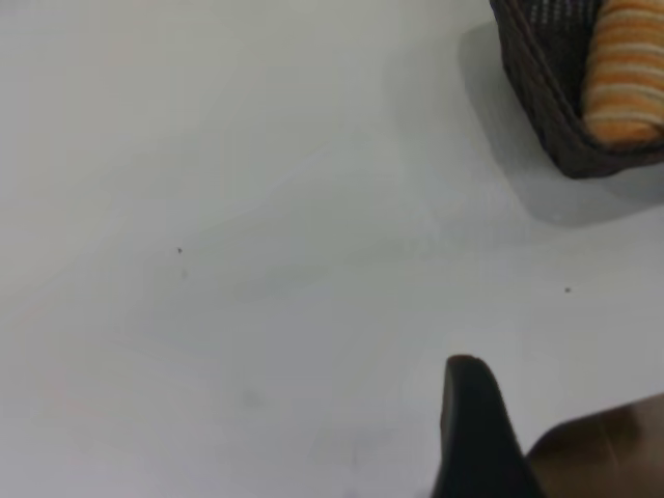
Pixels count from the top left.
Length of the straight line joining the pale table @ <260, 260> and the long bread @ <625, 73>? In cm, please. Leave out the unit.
30.4
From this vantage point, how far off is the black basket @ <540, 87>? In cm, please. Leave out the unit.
42.8
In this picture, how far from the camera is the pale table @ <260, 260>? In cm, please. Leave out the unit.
50.2
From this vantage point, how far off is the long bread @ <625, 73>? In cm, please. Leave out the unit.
46.5
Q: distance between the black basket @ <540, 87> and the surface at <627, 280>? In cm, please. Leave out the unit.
16.1
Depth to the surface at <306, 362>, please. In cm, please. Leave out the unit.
47.1
